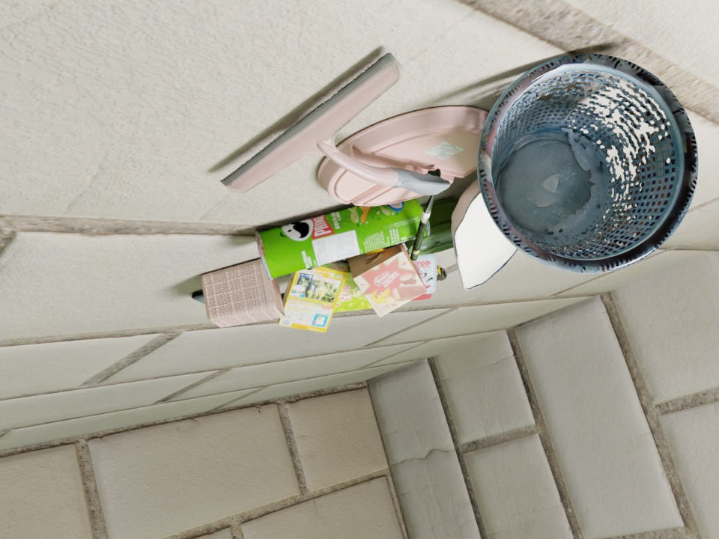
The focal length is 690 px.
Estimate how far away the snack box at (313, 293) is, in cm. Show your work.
Opposite edges: (336, 262), (309, 330)
True span across the view ~ 12.4 cm
Apparent span = sqrt((336 - 309)**2 + (330 - 262)**2) = 73 px
Depth = focal length * true span / apparent span = 690 * 12.4 / 73 = 117.2 cm
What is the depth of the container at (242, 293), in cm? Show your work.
Opposite edges: (204, 303), (279, 286)
True span across the view ~ 12.4 cm
Apparent span = sqrt((279 - 204)**2 + (303 - 286)**2) = 77 px
Depth = focal length * true span / apparent span = 690 * 12.4 / 77 = 111.1 cm
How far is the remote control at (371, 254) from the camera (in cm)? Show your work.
Opposite edges: (341, 262), (407, 247)
True span across the view ~ 11.8 cm
Apparent span = sqrt((407 - 341)**2 + (262 - 247)**2) = 68 px
Depth = focal length * true span / apparent span = 690 * 11.8 / 68 = 119.7 cm
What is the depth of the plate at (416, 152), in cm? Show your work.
Opposite edges: (317, 179), (480, 137)
True span across the view ~ 20.6 cm
Apparent span = sqrt((480 - 317)**2 + (179 - 137)**2) = 168 px
Depth = focal length * true span / apparent span = 690 * 20.6 / 168 = 84.6 cm
